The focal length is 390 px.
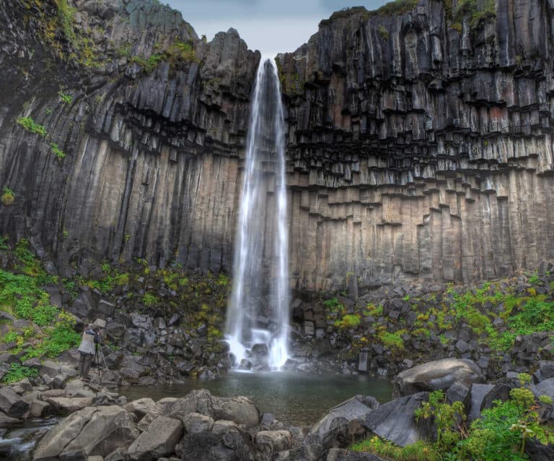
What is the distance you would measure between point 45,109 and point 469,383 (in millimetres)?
20746

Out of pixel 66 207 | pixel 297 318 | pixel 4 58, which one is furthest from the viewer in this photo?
pixel 297 318

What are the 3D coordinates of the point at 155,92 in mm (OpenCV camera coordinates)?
(-7213, -8197, 22875)

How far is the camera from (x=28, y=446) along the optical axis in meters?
7.09

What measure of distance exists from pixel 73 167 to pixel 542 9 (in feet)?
92.4

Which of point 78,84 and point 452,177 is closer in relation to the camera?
point 78,84

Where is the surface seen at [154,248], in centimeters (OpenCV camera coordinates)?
(-734, 106, 2302)

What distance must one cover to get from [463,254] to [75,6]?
26.8 m

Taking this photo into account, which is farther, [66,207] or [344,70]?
[344,70]

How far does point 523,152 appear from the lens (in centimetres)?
2312

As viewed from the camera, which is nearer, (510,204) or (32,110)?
(32,110)

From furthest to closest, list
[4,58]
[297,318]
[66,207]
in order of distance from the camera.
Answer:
1. [297,318]
2. [66,207]
3. [4,58]

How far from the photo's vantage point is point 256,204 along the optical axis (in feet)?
86.9

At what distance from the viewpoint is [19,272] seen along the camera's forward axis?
15875mm

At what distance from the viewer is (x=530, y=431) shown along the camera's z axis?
163 inches

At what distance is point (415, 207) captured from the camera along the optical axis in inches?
1040

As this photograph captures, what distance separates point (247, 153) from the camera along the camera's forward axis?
86.5ft

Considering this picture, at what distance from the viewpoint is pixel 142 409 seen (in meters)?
8.60

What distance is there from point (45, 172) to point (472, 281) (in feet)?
79.2

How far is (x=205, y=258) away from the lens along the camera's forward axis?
24344mm

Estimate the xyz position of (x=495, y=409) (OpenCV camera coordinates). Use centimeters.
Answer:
(294, 240, 518)

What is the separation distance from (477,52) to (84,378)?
87.0 feet

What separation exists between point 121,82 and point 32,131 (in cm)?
603
